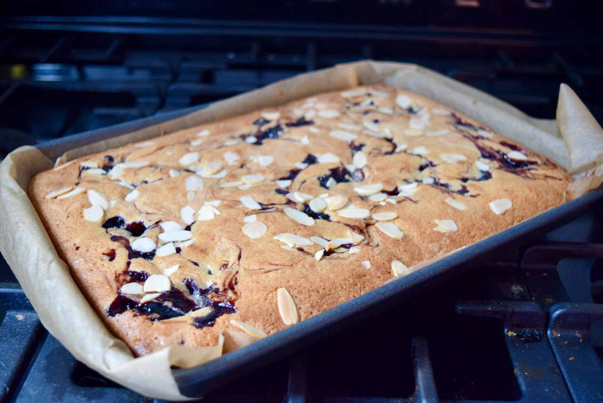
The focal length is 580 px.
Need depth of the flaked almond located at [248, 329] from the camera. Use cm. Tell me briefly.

The flaked almond located at [248, 329] has a depth from the camera of 27.5 cm.

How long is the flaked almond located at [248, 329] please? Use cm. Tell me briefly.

At full length, the flaked almond located at [248, 329] measures close to 1.9 cm.

